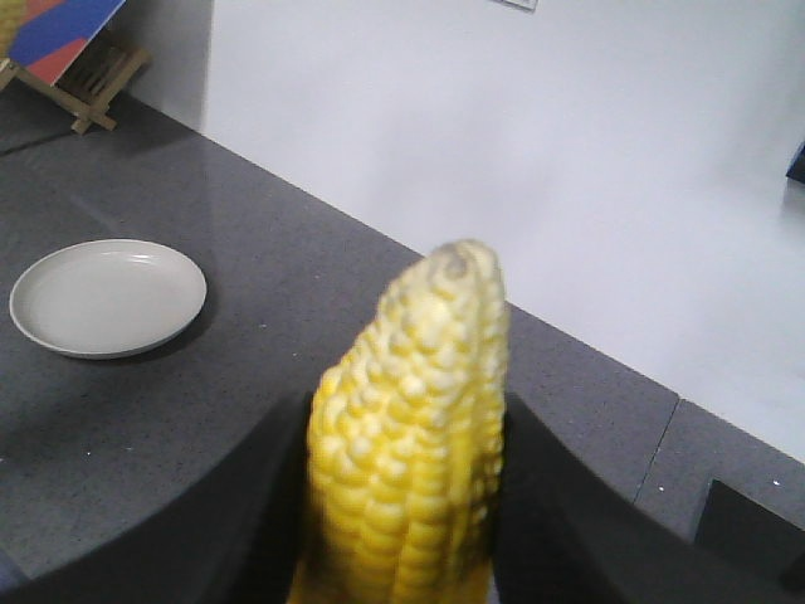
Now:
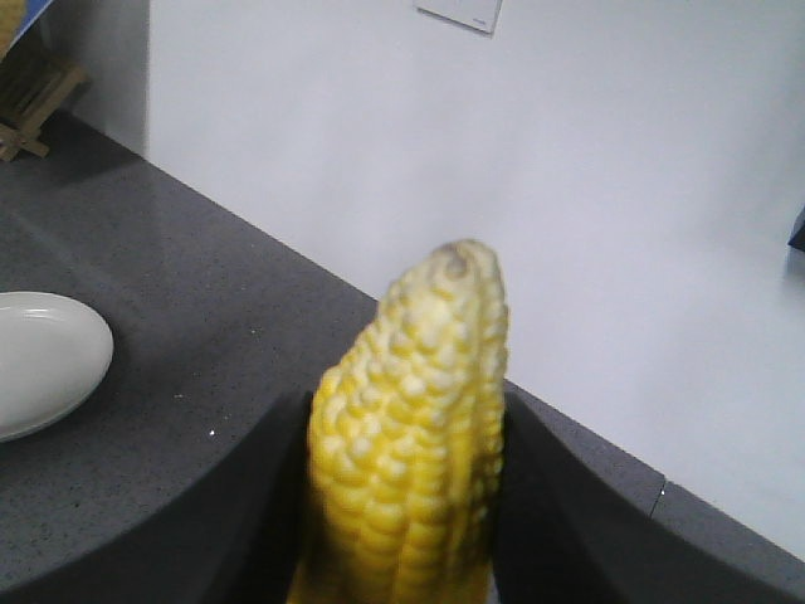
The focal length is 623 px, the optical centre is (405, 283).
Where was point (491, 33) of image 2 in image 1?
[533, 9]
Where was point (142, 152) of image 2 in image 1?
[199, 128]
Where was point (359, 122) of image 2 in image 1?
[408, 93]
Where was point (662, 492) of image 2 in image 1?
[675, 409]
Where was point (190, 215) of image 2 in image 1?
[248, 182]
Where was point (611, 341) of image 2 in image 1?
[633, 277]
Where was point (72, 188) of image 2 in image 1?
[141, 158]
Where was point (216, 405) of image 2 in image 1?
[295, 333]
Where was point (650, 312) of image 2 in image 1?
[668, 249]
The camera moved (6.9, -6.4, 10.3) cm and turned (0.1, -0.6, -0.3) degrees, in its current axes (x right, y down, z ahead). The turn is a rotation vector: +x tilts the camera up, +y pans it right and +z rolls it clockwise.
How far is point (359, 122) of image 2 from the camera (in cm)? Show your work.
Same point in image 1: (408, 93)
Lens distortion: small
With the camera's turn undone = (408, 93) rotated by (-0.1, 0.6, 0.3) degrees = (416, 94)
Shift in x = 416 - 359 = 57 px
Pixels from centre = 416 - 405 = 11 px
Depth = (focal length * move right - pixels from centre * move ahead) / shift = (623 * 6.9 - 11 * 10.3) / 57 = (4298.7 - 113.3) / 57 = 4185.4 / 57 = 73.4 cm
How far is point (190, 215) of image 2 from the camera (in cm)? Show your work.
Same point in image 1: (248, 182)
Lens distortion: small
With the camera's turn undone = (248, 182) rotated by (-0.1, 0.6, 0.3) degrees = (255, 183)
Shift in x = 255 - 190 = 65 px
Pixels from centre = 255 - 405 = -150 px
Depth = (focal length * move right - pixels from centre * move ahead) / shift = (623 * 6.9 - (-150) * 10.3) / 65 = (4298.7 - (-1545)) / 65 = 5843.7 / 65 = 89.9 cm
